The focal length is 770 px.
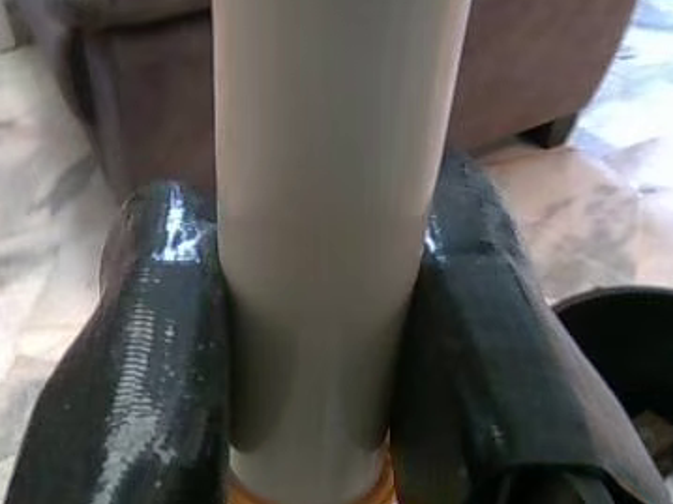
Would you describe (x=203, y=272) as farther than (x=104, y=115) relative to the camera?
No

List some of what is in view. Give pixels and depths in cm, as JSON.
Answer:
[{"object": "beige plastic broom handle", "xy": [325, 109], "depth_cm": 6.2}]

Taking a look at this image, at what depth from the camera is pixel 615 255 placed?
1.182m

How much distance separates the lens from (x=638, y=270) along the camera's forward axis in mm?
1157

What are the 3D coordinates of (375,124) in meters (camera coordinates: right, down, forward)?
(0.003, -0.011, 0.064)

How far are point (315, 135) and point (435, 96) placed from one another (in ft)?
0.040

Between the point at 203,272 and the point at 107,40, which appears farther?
the point at 107,40

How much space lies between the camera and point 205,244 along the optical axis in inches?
3.01

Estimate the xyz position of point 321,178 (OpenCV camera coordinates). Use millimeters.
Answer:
(-1, -6, 64)

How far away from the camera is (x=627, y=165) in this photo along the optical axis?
4.429ft

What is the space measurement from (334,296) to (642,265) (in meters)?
1.177

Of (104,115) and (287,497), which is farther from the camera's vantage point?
(104,115)

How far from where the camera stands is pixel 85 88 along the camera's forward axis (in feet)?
3.229

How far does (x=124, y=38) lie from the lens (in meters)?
0.832

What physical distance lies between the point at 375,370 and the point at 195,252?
0.023 metres

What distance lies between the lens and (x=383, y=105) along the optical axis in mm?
63

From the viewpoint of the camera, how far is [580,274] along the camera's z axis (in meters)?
1.150
